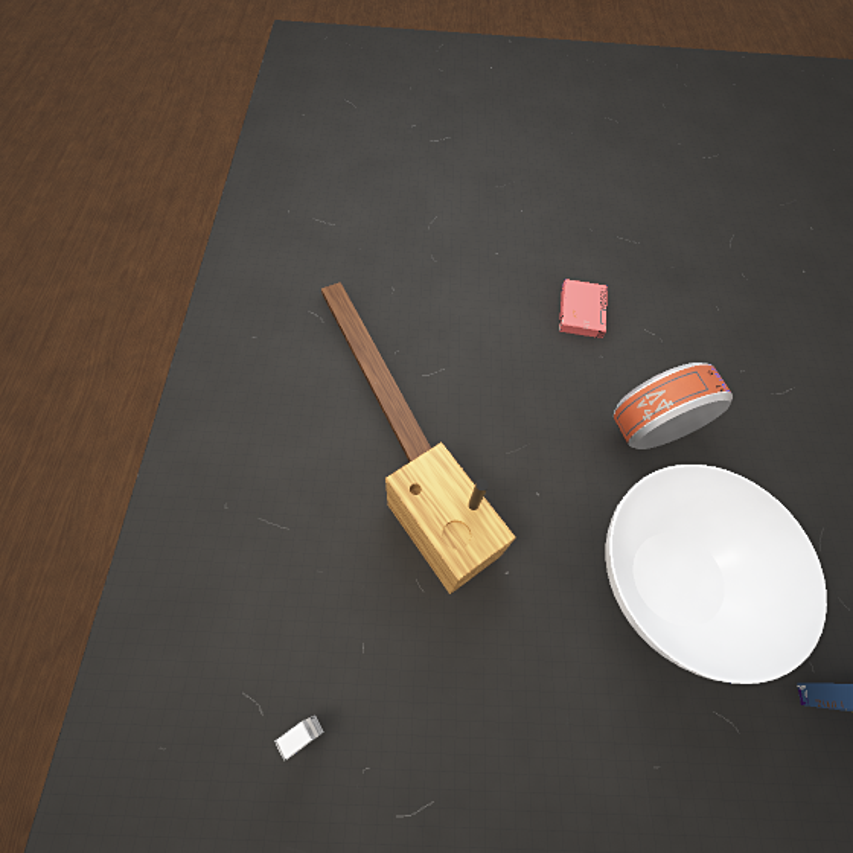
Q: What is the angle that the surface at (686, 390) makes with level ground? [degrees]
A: 15
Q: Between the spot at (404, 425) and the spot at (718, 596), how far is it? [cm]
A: 28
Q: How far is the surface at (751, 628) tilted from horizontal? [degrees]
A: 45
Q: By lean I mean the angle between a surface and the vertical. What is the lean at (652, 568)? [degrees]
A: 90
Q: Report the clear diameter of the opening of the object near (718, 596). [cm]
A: 14
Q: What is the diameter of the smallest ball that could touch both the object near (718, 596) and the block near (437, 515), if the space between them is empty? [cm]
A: 7
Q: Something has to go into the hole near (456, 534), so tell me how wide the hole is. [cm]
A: 2
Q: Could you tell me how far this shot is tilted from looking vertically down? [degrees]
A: 26
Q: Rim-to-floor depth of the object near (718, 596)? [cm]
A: 5
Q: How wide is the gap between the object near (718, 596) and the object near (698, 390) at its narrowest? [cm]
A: 3
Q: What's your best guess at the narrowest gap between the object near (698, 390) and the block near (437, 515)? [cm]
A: 14
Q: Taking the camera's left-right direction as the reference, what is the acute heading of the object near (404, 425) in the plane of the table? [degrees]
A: 63
